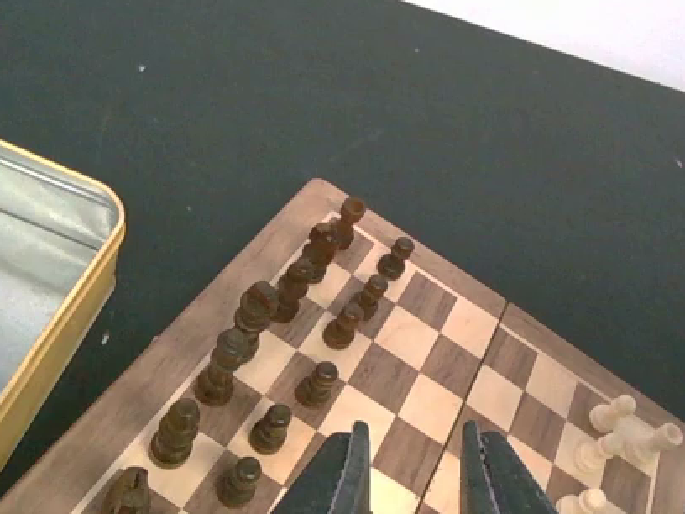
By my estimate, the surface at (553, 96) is 0.63 m from the camera.
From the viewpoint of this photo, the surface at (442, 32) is 0.63 m away.
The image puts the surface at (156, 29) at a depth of 0.48 m.
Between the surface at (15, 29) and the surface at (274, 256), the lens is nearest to the surface at (274, 256).
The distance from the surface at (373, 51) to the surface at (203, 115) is 0.19 m.
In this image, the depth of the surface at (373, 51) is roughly 0.56 m.
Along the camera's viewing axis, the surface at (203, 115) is 0.45 m out.
